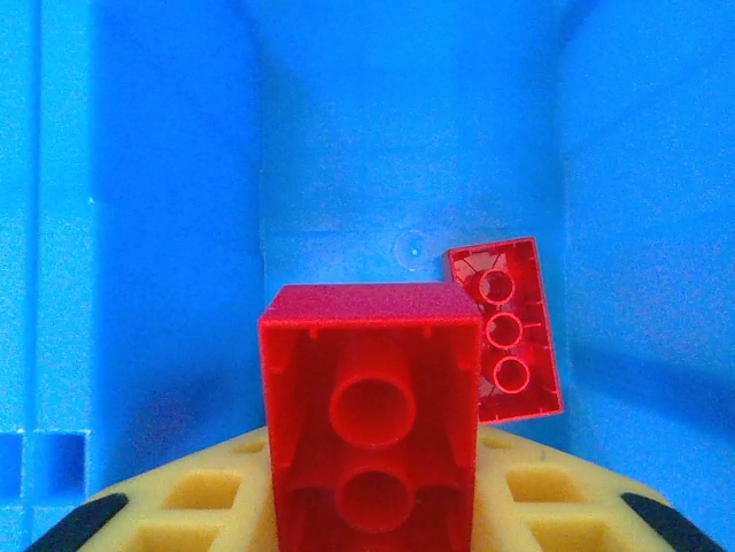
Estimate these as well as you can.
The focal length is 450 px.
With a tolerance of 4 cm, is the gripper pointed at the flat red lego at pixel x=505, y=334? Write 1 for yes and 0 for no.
0
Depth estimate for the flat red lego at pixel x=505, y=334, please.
Around 16.4 cm.
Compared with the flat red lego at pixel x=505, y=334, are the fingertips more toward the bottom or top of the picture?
Bottom.
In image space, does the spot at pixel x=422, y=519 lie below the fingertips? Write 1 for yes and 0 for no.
1.
